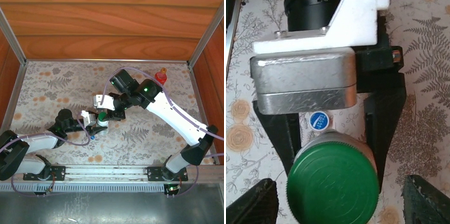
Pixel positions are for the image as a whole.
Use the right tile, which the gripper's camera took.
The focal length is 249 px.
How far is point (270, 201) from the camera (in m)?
0.086
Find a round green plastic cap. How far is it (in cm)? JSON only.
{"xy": [332, 192], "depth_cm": 10.2}
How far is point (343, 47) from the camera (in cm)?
10.0
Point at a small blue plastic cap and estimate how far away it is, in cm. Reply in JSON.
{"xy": [319, 119], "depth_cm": 35.4}
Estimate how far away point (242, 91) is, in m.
0.363
